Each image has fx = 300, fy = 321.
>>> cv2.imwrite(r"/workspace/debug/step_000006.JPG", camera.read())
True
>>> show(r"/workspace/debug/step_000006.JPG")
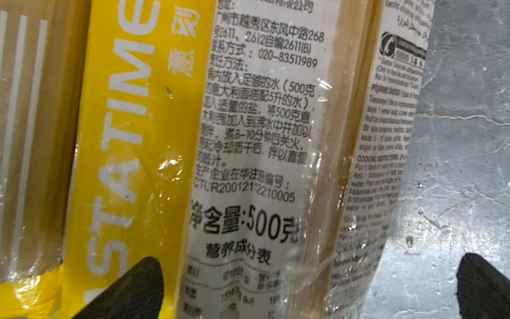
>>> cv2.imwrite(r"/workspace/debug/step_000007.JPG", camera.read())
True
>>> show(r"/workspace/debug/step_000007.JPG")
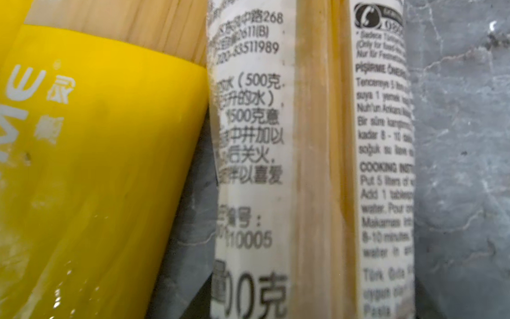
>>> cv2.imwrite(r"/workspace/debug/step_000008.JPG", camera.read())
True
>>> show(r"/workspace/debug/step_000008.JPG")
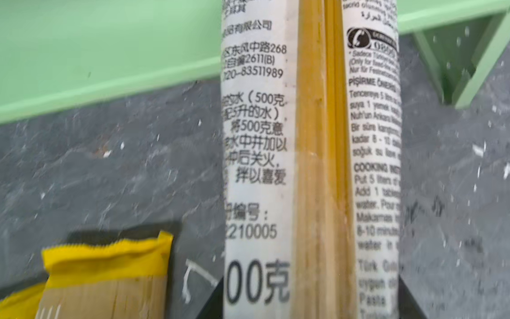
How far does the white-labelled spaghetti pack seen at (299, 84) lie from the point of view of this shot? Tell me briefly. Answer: 79 mm, roughly.
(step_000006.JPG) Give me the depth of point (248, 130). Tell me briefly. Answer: Roughly 91 mm from the viewpoint.
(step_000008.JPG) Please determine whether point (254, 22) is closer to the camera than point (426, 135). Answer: Yes.
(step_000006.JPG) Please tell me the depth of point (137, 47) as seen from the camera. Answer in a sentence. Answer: The depth is 111 mm.
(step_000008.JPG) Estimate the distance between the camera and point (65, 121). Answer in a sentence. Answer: It's 337 mm away.
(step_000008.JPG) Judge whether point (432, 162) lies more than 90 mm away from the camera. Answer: Yes.
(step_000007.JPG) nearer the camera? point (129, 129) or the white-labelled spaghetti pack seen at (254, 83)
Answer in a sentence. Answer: I'd say the white-labelled spaghetti pack seen at (254, 83).
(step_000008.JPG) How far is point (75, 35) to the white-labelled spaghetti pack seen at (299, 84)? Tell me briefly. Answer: Looks like 163 mm.
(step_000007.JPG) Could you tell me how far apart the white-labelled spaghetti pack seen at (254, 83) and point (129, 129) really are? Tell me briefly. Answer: roughly 59 mm
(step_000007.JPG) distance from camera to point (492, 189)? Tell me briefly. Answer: 89 mm.
